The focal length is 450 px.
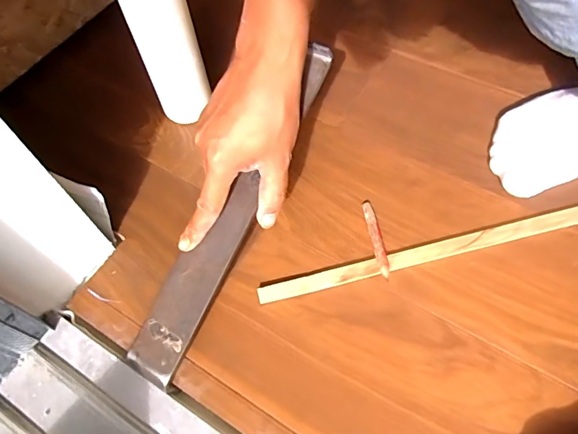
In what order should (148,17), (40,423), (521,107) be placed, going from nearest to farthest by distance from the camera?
(40,423) → (148,17) → (521,107)

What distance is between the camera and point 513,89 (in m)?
0.546

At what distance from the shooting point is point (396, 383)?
39.4 cm

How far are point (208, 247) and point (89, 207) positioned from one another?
133mm

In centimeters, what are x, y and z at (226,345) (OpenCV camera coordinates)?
(-5.7, 11.7, 41.2)

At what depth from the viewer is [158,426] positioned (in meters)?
0.382

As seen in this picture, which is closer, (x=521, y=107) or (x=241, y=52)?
(x=241, y=52)

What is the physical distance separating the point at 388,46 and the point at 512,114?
0.187 metres

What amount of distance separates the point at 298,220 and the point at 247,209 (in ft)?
0.292

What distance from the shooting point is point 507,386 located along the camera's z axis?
15.15 inches

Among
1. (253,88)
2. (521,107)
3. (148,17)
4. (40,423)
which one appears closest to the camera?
(253,88)

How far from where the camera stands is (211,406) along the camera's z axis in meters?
0.389

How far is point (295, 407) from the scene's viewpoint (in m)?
0.387

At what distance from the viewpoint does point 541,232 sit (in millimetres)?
449

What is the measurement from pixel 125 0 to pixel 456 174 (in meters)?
0.384

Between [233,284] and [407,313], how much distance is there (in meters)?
0.167

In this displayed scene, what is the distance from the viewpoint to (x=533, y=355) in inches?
15.60

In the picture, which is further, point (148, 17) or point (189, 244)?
point (148, 17)

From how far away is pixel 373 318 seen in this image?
419 millimetres

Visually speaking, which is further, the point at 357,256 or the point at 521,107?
the point at 521,107

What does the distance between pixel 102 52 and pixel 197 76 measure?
0.195 metres

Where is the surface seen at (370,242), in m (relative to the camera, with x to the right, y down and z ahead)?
(0.083, 0.026, 0.456)

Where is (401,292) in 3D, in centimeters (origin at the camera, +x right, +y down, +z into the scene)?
(10.7, 7.2, 42.8)
